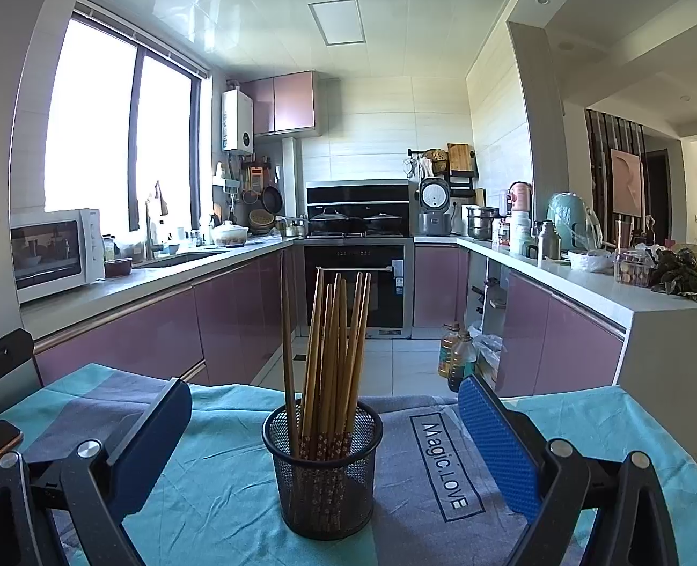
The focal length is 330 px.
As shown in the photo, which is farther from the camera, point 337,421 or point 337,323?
point 337,323

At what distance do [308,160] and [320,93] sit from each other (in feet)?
2.13

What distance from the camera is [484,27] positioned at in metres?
1.54

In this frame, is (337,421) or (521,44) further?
(521,44)

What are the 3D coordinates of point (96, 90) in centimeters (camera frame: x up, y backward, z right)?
(100.8, -109.7, -126.4)

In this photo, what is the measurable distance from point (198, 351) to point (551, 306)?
1.25 m

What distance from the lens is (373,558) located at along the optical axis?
18.1cm

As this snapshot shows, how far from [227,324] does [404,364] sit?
117.0cm

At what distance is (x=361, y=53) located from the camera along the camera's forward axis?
208.7 cm

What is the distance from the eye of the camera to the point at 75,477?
0.04 metres

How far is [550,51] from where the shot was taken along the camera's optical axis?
131.3 centimetres

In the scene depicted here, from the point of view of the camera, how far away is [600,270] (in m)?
0.82

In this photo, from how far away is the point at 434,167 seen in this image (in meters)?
2.59

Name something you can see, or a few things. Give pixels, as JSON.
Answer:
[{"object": "black mesh holder", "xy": [323, 467]}]

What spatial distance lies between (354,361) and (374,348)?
2108mm

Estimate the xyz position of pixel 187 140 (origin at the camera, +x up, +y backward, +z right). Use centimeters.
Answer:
(105.9, -205.5, -116.4)

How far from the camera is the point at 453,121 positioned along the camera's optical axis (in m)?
2.55

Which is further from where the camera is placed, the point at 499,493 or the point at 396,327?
the point at 396,327
